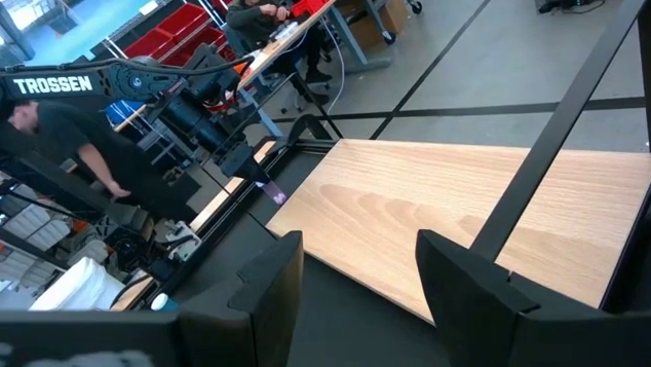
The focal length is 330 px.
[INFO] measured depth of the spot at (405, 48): 3.14 metres
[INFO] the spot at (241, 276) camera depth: 0.07 metres
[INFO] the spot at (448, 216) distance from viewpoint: 0.33 metres
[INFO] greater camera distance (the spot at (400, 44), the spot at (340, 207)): The spot at (400, 44)
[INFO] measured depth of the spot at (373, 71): 3.19 metres
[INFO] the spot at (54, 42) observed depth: 3.55 metres
